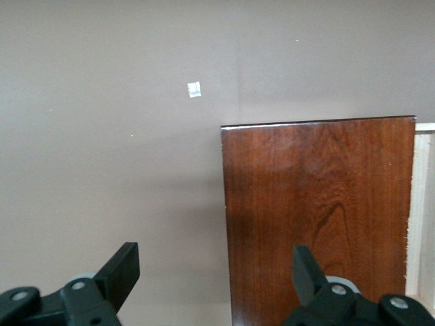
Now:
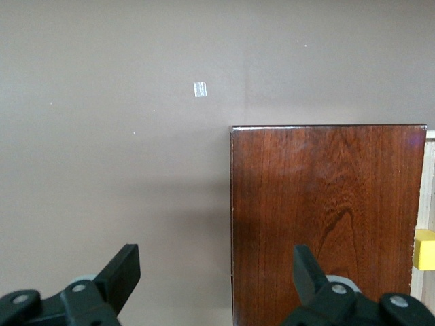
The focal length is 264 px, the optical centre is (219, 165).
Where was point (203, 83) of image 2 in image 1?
[197, 83]
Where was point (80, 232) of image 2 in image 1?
[85, 233]
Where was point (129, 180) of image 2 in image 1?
[129, 181]
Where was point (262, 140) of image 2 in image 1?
[251, 138]
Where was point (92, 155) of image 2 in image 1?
[92, 158]
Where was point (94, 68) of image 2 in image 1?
[91, 74]
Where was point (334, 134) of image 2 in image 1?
[322, 130]
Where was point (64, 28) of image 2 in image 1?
[60, 36]
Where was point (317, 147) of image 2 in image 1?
[305, 143]
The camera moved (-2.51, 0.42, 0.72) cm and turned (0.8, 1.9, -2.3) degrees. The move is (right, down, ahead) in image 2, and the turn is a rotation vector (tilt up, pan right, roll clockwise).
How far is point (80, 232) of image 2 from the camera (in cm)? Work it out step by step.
In image 1: (85, 233)
Lens distortion: small
Corrected for the turn = (85, 233) rotated by (-0.8, -1.9, 2.3) degrees = (71, 232)
Disparity in x = 71 - 80 = -9 px, too small to triangulate
Depth ≈ 59.3 cm
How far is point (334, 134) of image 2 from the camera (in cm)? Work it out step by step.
In image 1: (322, 130)
Lens distortion: small
Corrected for the turn = (322, 130) rotated by (-0.8, -1.9, 2.3) degrees = (313, 138)
Disparity in x = 313 - 334 = -21 px
Pixels from centre = 313 - 219 = 94 px
Depth = (focal length · move right - pixels from centre · move ahead) / disparity = (264 · (-2.51) - 94 · 0.72) / (-21) = (-662.64 - 67.68) / (-21) = -730.32 / (-21) = 34.8 cm
